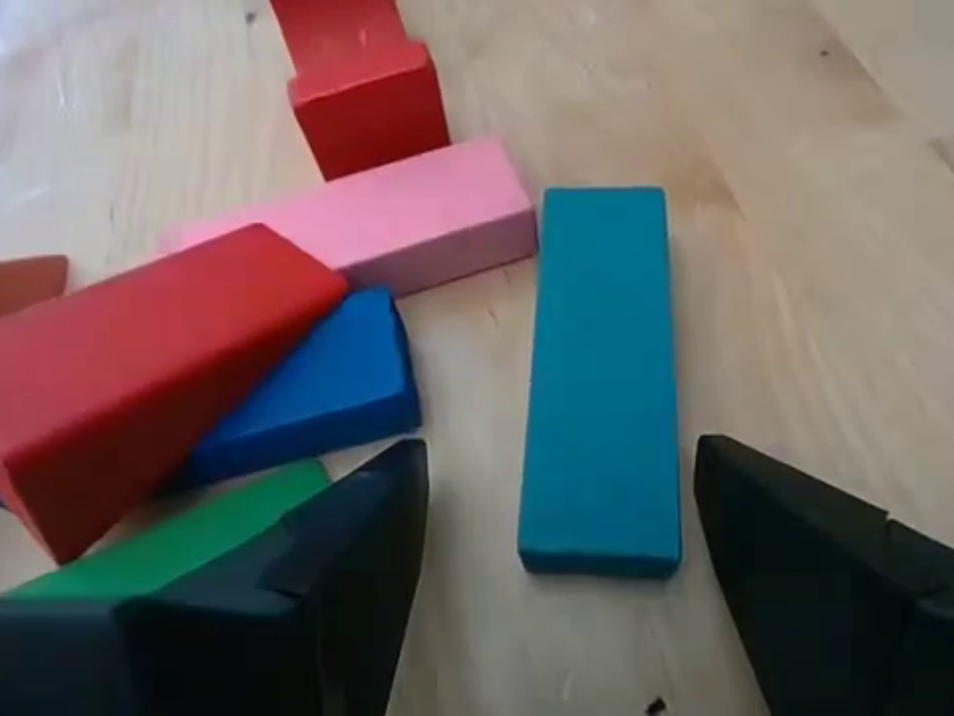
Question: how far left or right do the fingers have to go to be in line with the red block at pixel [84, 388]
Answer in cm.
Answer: 7.0 centimeters left

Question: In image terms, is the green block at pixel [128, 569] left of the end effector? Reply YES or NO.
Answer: YES

